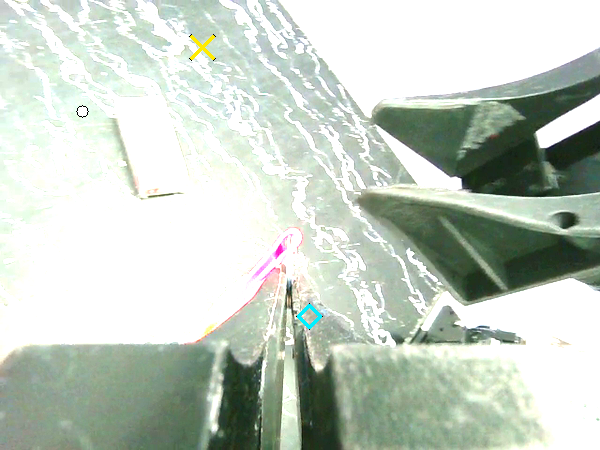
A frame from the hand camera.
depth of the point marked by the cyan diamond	3.6 in
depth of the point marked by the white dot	17.1 in
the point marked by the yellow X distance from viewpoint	21.2 in
